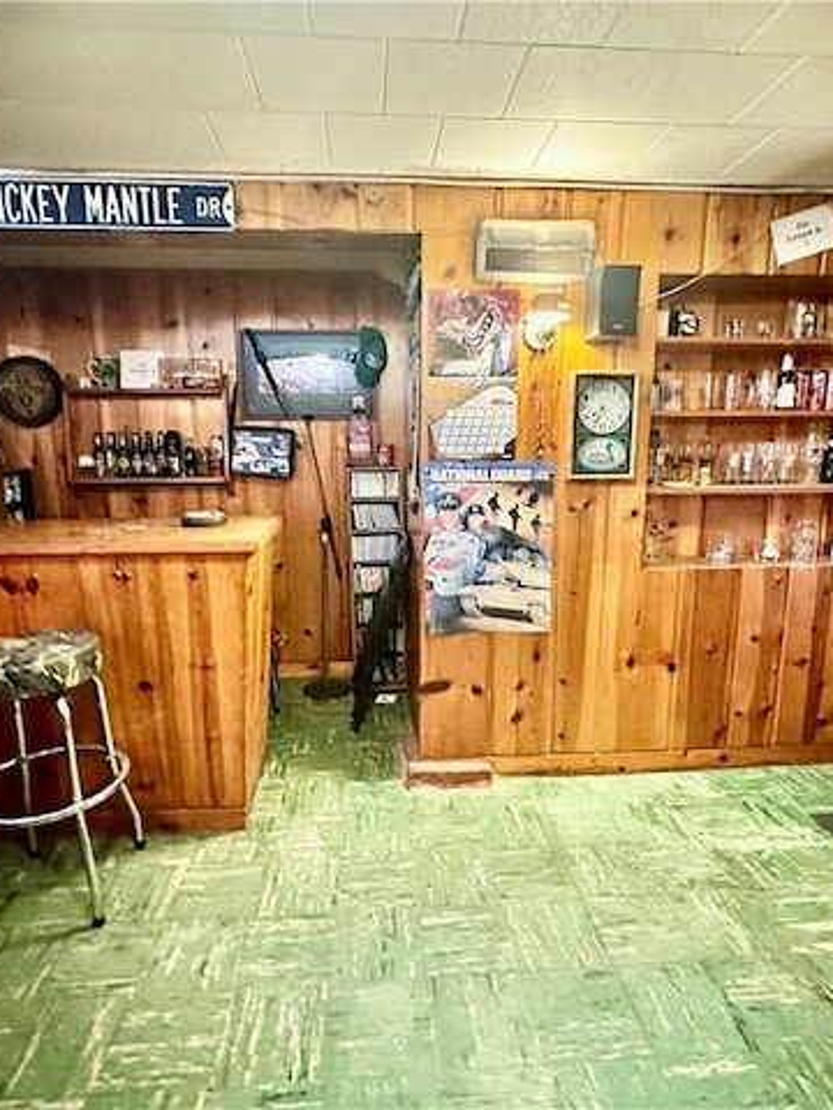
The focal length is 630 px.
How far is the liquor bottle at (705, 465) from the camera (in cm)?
269.5
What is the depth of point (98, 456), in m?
3.373
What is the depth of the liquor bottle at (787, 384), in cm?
258.0
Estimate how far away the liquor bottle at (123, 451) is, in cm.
337.5
